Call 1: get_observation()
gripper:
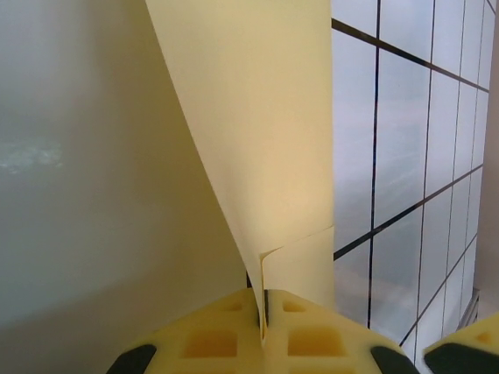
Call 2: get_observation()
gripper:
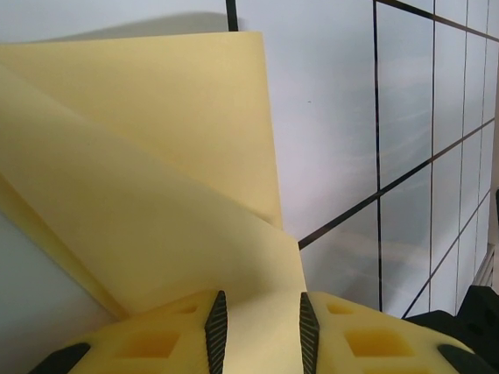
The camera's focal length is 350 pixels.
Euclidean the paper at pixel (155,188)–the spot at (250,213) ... 34 mm
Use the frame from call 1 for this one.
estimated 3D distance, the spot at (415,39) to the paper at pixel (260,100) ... 160 mm
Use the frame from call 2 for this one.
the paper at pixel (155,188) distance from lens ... 82 mm
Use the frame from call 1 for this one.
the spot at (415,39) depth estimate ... 214 mm
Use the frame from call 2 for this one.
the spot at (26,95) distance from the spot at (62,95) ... 6 mm
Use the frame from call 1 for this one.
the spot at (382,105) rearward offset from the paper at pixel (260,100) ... 75 mm
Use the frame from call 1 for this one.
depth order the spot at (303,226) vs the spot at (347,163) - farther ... the spot at (347,163)
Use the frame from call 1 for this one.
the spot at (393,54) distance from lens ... 189 mm
